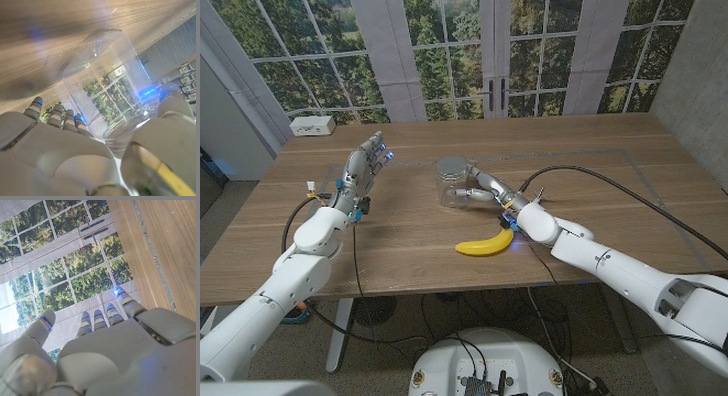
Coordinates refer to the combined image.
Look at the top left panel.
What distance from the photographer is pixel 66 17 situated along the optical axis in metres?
0.074

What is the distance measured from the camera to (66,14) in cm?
7.2

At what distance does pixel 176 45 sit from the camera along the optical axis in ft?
4.660

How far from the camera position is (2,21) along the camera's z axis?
0.050m

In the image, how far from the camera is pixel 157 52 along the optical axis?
1.488m

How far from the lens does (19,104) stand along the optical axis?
7.78 inches

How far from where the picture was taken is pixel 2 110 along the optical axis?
16.9 cm
